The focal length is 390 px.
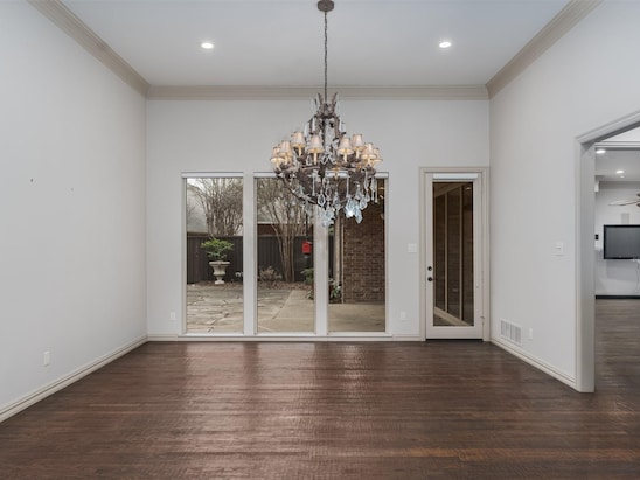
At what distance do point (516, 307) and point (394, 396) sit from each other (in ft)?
7.25

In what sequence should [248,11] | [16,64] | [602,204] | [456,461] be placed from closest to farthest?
[456,461] < [16,64] < [248,11] < [602,204]

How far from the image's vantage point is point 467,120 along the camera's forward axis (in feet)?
17.8

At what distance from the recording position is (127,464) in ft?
7.60

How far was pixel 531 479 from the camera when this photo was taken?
2.28 metres

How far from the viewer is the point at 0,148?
280cm

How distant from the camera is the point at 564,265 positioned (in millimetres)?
3873

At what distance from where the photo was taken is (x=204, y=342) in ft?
17.0

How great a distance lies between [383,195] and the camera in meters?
5.66

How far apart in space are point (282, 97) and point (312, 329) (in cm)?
322

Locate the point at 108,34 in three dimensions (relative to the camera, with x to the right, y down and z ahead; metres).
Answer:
(-2.12, -2.06, 3.83)

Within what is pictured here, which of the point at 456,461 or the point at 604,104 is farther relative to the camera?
the point at 604,104

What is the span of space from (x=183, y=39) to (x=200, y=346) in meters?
3.59

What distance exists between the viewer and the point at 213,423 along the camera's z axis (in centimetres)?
286

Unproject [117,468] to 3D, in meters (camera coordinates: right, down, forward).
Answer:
(-1.20, 1.35, 2.27)

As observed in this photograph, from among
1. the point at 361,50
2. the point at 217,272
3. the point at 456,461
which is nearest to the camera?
the point at 456,461

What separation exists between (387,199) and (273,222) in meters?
1.60

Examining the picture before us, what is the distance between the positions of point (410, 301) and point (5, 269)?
4410mm

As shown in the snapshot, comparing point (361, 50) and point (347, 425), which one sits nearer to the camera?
point (347, 425)

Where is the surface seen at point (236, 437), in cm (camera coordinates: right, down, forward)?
(-57, 135, 266)

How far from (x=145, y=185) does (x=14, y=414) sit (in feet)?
10.2

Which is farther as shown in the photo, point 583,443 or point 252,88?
point 252,88

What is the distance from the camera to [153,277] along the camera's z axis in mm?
5239
